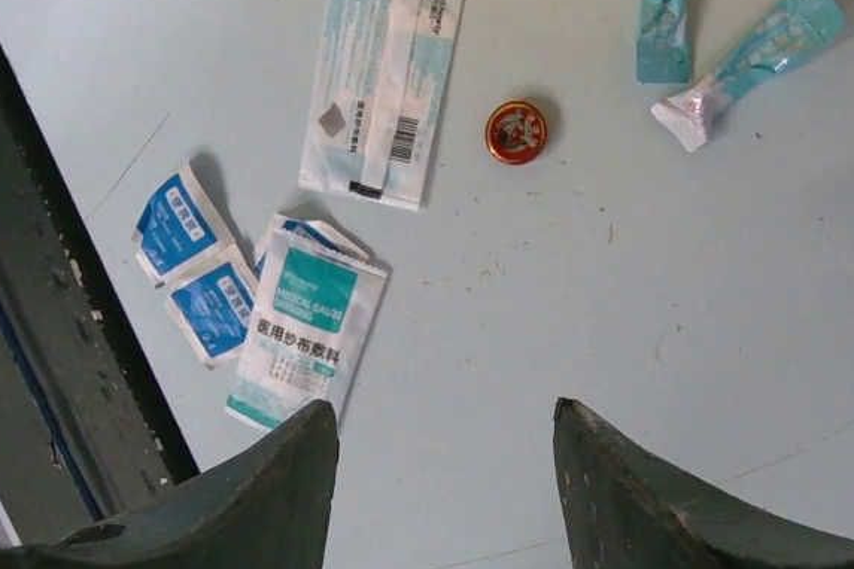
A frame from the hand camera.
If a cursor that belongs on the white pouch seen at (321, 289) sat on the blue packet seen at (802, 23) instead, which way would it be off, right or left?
right
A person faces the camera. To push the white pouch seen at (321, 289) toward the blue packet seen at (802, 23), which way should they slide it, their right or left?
left
